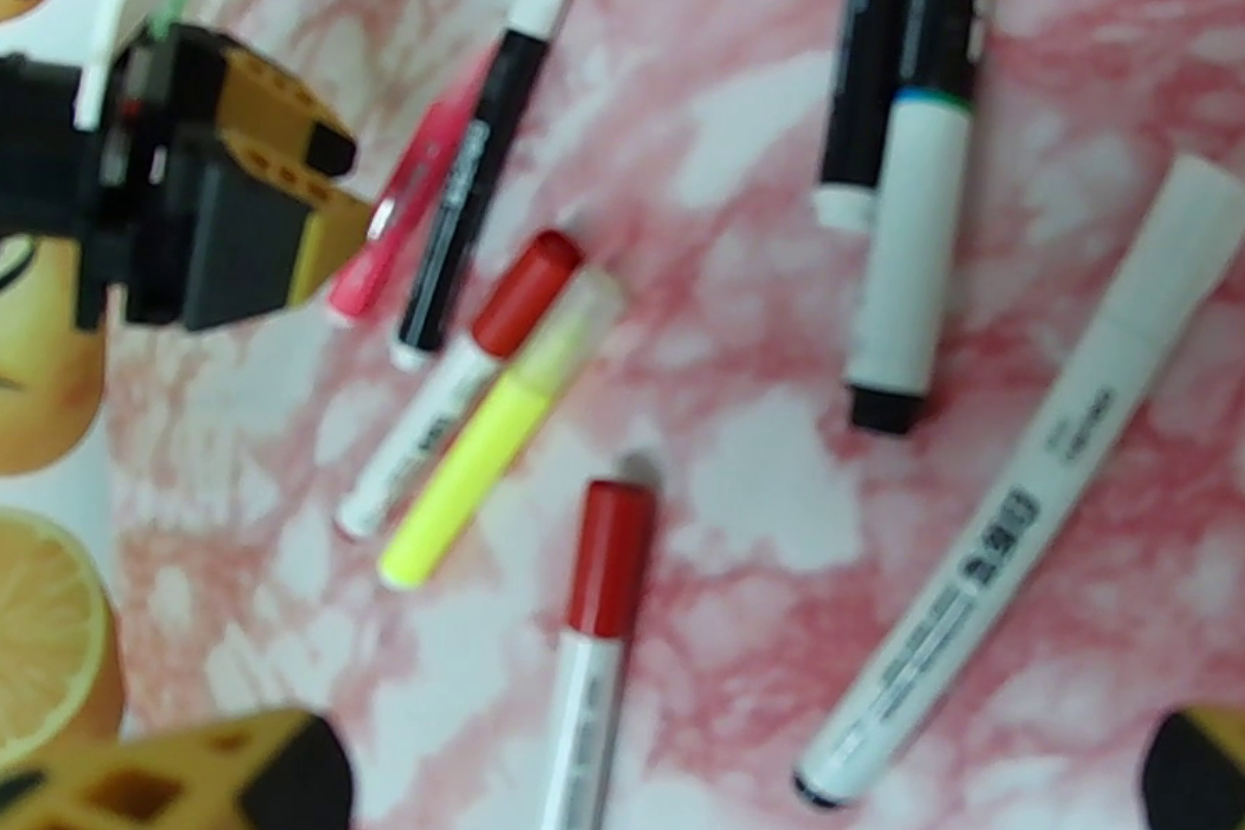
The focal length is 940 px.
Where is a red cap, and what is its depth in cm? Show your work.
Location: (620, 511)
Edges: (577, 554), (645, 565)
Size in pixels = sqrt((645 - 577)^2 + (565 - 554)^2) = 69 px
Actual size ≈ 1.6 cm
Depth = focal length * actual size / size in pixels = 940 * 1.6 / 69 = 21.8 cm
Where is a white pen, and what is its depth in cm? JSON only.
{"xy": [1202, 215], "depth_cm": 13.9}
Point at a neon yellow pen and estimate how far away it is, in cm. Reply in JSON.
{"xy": [589, 304], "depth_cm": 23.5}
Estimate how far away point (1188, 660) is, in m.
0.142
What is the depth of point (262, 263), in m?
0.246
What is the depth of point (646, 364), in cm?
23.2
